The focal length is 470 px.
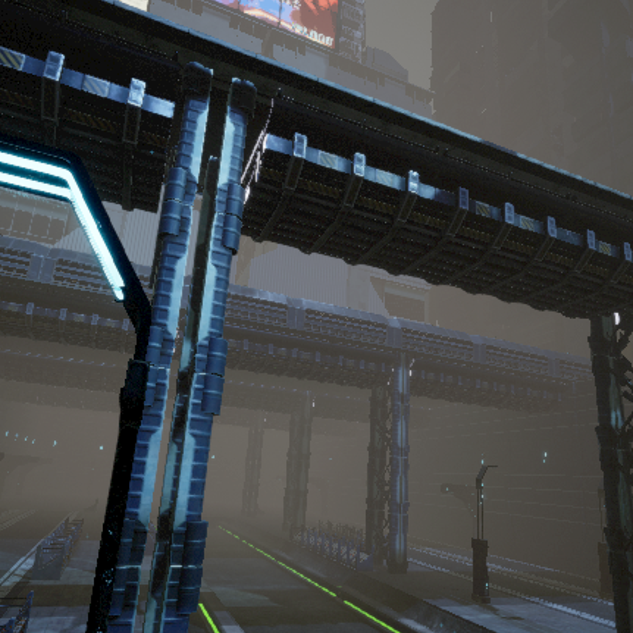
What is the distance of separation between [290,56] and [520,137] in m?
31.9

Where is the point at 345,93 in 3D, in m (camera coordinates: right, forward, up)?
(0.58, 10.04, 4.47)

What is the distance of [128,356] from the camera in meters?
32.5

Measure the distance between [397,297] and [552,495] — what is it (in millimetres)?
33567

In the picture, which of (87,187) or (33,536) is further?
(33,536)

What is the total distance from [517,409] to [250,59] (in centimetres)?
2947

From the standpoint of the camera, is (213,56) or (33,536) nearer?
(213,56)

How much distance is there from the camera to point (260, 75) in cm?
973

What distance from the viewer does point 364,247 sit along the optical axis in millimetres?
11923

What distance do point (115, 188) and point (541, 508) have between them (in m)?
32.7

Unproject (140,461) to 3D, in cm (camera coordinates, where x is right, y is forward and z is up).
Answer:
(-272, 699, -226)

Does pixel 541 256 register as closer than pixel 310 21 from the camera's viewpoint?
Yes

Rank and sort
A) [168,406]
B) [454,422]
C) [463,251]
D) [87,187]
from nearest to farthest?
[87,187] → [463,251] → [454,422] → [168,406]

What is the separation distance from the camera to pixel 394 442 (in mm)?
25578

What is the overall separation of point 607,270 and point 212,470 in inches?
2912

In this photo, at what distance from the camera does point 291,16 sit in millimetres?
66269

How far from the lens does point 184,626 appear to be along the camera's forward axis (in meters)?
6.54

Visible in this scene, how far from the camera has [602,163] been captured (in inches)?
1872

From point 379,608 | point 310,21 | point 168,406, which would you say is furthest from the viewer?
point 310,21

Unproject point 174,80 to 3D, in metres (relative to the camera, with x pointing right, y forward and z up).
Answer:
(-2.65, 9.08, 4.32)

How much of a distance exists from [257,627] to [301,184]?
16086 mm

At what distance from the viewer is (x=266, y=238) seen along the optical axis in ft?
38.9

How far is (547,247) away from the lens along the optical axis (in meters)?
12.1
